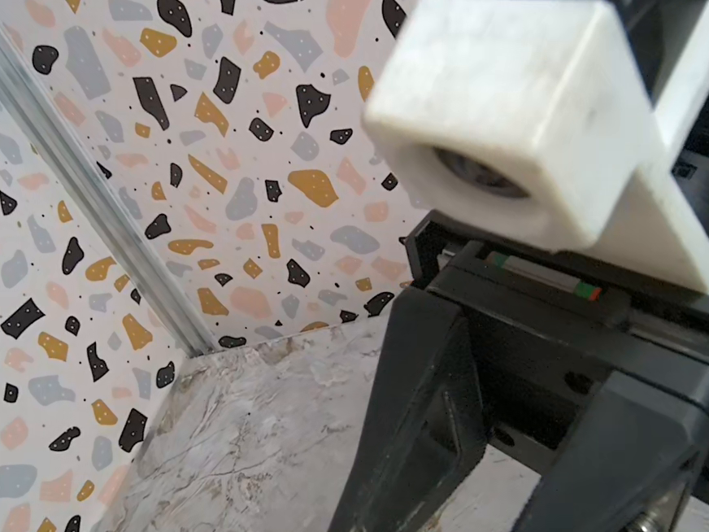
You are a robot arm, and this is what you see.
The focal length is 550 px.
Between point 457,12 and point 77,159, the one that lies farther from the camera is point 77,159.
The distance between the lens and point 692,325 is thirteen centimetres.
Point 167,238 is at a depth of seventy-five centimetres.
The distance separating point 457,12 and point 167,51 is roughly sixty centimetres.
